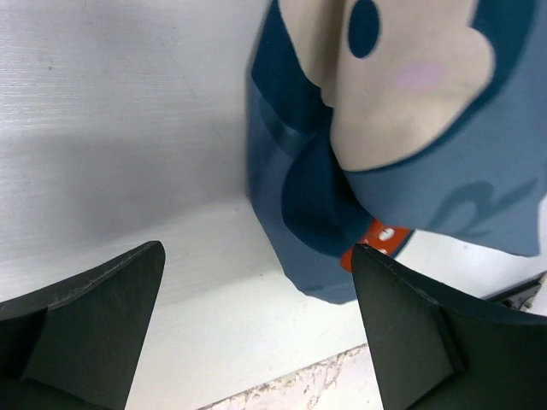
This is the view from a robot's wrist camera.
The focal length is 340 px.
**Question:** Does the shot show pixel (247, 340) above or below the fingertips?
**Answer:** Below.

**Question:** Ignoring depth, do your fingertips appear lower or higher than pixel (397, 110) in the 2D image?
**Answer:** Lower.

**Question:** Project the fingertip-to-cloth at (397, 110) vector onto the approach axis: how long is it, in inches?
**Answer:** 1.0 inches.

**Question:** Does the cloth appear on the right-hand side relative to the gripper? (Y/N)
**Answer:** Y.

